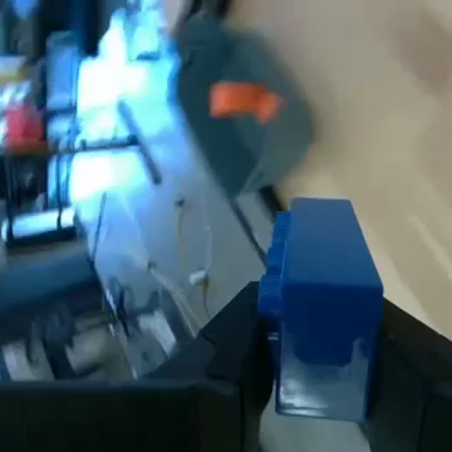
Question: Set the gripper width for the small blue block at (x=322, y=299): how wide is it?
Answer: Approx. 2.3 centimetres

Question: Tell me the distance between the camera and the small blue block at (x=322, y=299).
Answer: Approx. 7.4 centimetres

